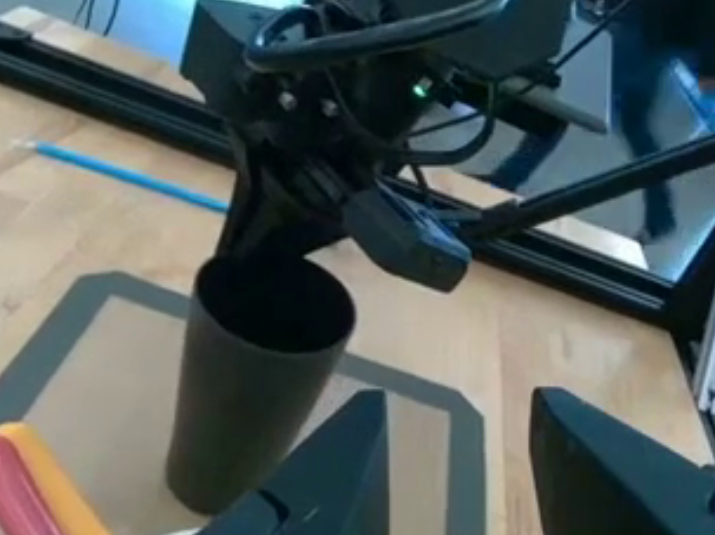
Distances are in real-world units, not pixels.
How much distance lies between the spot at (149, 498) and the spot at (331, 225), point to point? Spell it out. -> eighteen centimetres
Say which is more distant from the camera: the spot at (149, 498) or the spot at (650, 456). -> the spot at (149, 498)
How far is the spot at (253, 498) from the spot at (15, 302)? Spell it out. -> forty-six centimetres
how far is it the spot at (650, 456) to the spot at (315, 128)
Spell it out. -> twenty-five centimetres
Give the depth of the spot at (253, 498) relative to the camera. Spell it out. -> seven centimetres
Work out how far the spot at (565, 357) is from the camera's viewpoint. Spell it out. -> sixty-four centimetres
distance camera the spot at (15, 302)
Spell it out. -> forty-nine centimetres
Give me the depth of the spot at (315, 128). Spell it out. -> thirty-two centimetres
